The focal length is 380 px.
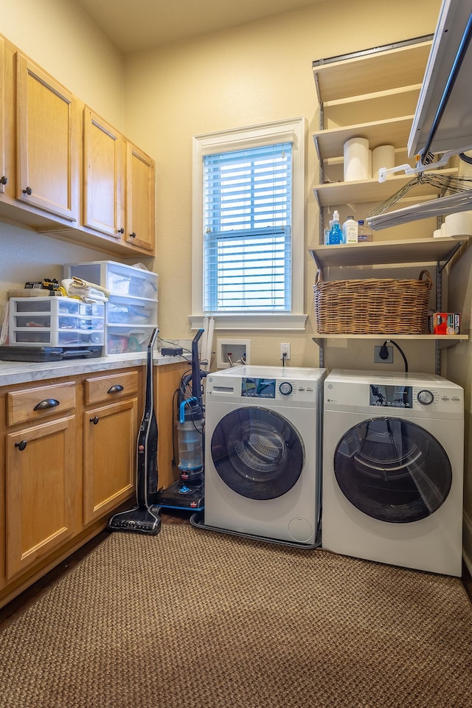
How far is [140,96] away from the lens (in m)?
2.98

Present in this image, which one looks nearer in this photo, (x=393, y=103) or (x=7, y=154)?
(x=7, y=154)

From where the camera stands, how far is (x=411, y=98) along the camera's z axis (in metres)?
2.27

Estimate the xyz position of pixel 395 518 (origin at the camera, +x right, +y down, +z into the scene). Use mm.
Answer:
(721, 741, 1736)

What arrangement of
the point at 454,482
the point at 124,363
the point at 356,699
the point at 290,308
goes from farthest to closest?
the point at 290,308, the point at 124,363, the point at 454,482, the point at 356,699

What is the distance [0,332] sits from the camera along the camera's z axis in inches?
78.5

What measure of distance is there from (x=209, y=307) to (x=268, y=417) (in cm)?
117

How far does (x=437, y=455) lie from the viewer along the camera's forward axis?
167 cm

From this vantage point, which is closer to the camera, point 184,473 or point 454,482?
point 454,482

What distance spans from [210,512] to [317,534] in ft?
1.87

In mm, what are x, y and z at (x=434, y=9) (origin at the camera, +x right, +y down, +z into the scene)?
(1184, -2054, 2291)

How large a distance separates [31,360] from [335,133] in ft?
6.54

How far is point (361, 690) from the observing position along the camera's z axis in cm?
116

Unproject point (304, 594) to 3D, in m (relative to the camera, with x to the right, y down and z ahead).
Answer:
(0.28, 0.99, 1.59)

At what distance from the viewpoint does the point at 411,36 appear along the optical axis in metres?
2.32

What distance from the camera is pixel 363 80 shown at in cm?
220

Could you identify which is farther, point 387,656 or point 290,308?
point 290,308

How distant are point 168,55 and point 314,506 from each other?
3.27 metres

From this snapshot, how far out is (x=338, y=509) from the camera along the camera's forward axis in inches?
72.9

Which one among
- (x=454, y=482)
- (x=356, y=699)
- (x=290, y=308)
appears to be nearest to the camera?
(x=356, y=699)

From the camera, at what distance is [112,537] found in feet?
6.57

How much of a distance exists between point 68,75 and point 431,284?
2566mm

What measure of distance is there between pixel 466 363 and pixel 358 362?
69 cm
